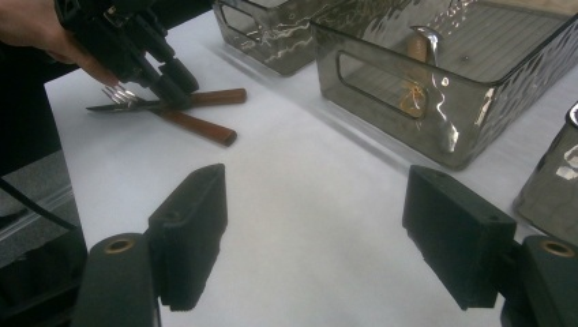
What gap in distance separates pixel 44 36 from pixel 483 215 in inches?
12.82

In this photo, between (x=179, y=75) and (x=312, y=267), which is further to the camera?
(x=179, y=75)

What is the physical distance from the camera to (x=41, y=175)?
1311mm

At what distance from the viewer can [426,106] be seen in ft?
0.642

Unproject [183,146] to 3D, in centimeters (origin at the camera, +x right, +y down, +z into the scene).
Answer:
(-10.2, -1.7, 28.8)

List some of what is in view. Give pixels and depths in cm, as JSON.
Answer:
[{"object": "handles", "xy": [206, 130], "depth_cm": 28.4}]

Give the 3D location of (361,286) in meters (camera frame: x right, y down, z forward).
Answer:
(0.043, 0.073, 0.175)

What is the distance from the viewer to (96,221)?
24.5 cm

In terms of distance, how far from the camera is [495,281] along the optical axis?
69 mm

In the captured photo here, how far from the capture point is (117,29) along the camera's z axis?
258mm

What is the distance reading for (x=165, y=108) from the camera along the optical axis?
12.72 inches

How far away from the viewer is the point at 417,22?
33.6 cm

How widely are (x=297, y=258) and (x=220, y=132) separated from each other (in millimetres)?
141

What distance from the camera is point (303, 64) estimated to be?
0.336 meters

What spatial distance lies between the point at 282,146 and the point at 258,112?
59 mm

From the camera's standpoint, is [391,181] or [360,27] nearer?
[391,181]

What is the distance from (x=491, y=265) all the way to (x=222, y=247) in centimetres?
17.2

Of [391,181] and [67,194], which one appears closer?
[391,181]
